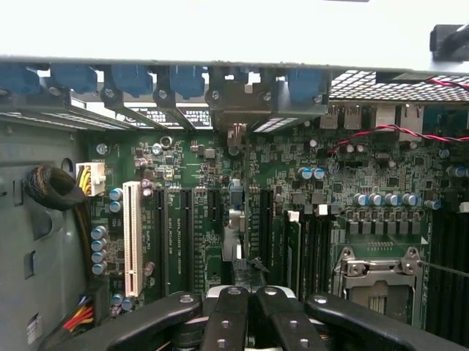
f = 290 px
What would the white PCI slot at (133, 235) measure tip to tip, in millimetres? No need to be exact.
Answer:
86
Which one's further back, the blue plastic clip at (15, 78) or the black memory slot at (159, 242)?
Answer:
black memory slot
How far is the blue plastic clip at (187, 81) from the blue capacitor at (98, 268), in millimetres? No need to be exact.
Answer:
178
